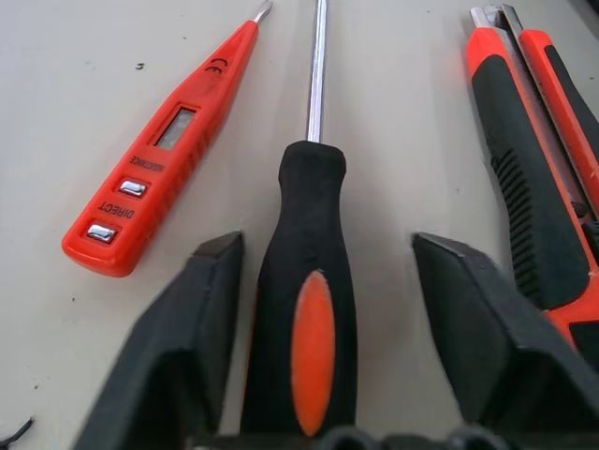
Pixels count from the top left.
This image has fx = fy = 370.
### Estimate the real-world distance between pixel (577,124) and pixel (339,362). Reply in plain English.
The direct distance between pixel (577,124) and pixel (339,362) works out to 10.0 cm.

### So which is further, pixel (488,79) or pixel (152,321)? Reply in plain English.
Comparing how far pixel (488,79) and pixel (152,321) are from the camera, the farther is pixel (488,79).

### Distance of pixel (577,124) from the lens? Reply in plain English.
Pixel (577,124) has a depth from the camera of 10.8 cm.

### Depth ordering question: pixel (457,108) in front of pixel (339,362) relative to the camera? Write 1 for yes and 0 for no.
0

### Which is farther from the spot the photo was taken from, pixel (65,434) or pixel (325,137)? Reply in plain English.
Seen from the camera, of pixel (65,434) and pixel (325,137) the further one is pixel (325,137).

